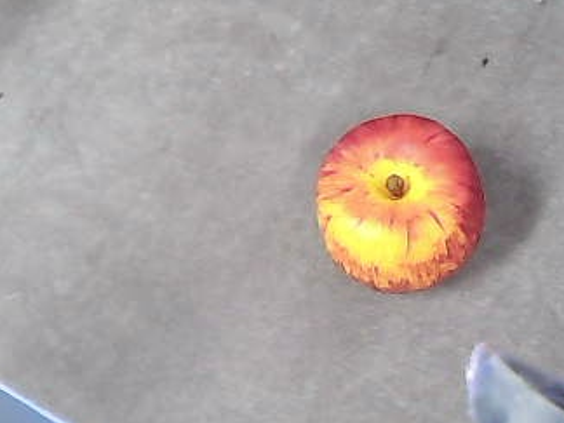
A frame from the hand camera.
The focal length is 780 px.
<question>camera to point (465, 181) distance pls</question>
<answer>31.3 centimeters</answer>
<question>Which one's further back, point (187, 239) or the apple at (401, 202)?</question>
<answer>point (187, 239)</answer>
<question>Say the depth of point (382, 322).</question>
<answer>36.1 centimeters</answer>
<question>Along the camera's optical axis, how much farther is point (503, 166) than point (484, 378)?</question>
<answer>24.5 centimeters</answer>
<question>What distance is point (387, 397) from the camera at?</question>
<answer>34.5 centimeters</answer>
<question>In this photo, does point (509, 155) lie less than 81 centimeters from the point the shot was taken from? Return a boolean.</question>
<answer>true</answer>
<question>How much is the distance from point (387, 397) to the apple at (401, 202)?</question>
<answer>8.9 centimeters</answer>
